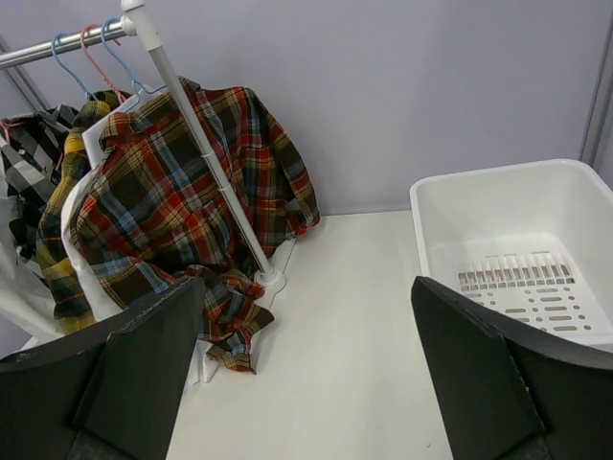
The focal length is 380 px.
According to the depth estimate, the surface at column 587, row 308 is 56.0 centimetres from the camera.
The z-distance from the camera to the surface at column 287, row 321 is 71.6 centimetres.
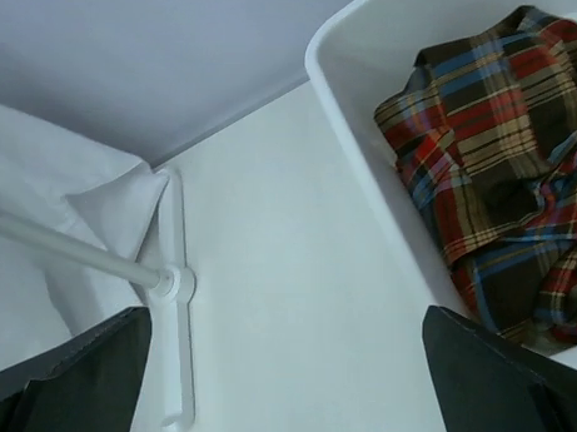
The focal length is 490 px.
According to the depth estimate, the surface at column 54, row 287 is 62.4 centimetres from the camera.
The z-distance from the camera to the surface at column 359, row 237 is 53.7 centimetres.
